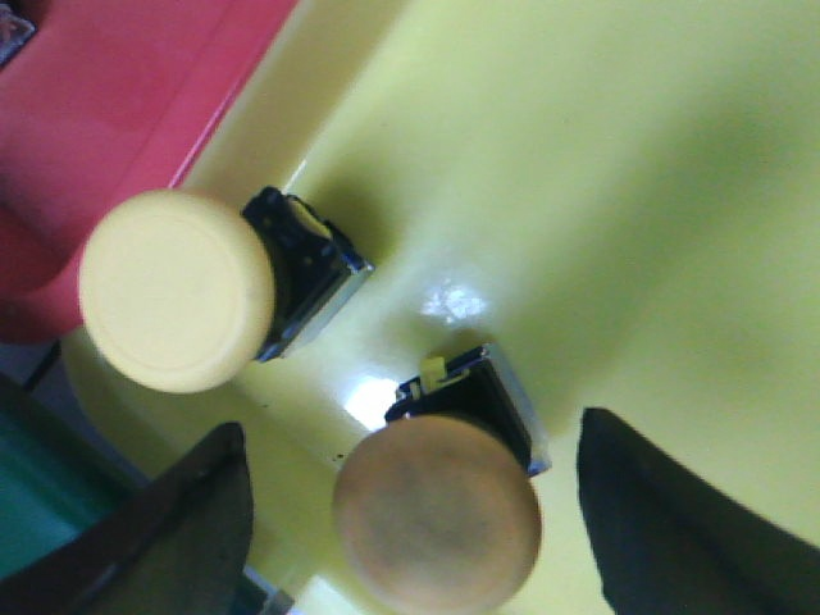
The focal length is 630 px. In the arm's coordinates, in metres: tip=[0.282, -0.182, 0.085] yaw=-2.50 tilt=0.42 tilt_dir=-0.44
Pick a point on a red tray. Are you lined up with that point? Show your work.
Red tray: pixel (103, 91)
Going straight down, the gripper lands at: (422, 465)
Gap right in the picture: about -0.114 m
Gap up in the picture: about 0.099 m
Picture right, in the arm's axes = (cos(yaw), sin(yaw)) = (cos(-2.50), sin(-2.50)) = (-0.801, -0.598)
Picture up, in the arm's axes = (-sin(yaw), cos(yaw)) = (0.598, -0.801)
Move = gap right * picture right + gap up * picture up = -0.114 * (-0.801, -0.598) + 0.099 * (0.598, -0.801) = (0.151, -0.011) m
New position = tip + move = (0.282, -0.182) + (0.151, -0.011) = (0.433, -0.193) m
Distance to move = sqrt(0.151^2 + (-0.011)^2) = 0.151 m
Lined up (within 0.02 m)? 0.151 >= 0.02, so no
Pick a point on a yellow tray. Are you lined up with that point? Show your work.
Yellow tray: pixel (615, 194)
Going straight down, the gripper lands at: (422, 465)
Gap right in the picture: about 0.041 m
Gap up in the picture: about 0.059 m
Picture right, in the arm's axes = (cos(yaw), sin(yaw)) = (cos(-2.50), sin(-2.50)) = (-0.801, -0.598)
Picture up, in the arm's axes = (-sin(yaw), cos(yaw)) = (0.598, -0.801)
Move = gap right * picture right + gap up * picture up = 0.041 * (-0.801, -0.598) + 0.059 * (0.598, -0.801) = (0.002, -0.072) m
New position = tip + move = (0.282, -0.182) + (0.002, -0.072) = (0.284, -0.254) m
Distance to move = sqrt(0.002^2 + (-0.072)^2) = 0.072 m
Lined up (within 0.02 m)? 0.072 >= 0.02, so no
